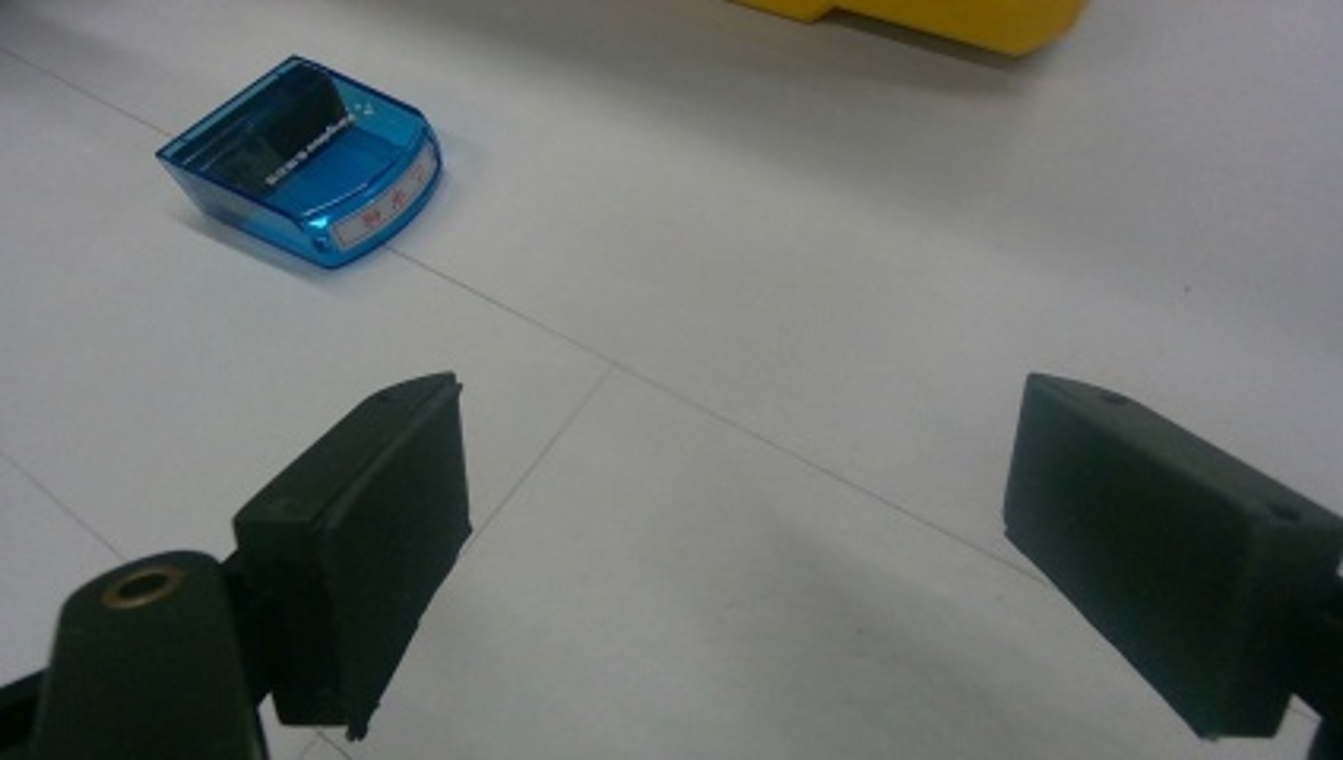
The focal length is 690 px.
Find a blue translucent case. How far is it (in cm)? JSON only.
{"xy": [308, 166], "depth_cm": 18.8}
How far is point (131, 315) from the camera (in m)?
0.178
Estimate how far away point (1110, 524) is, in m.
0.076
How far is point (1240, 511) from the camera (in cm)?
6.0
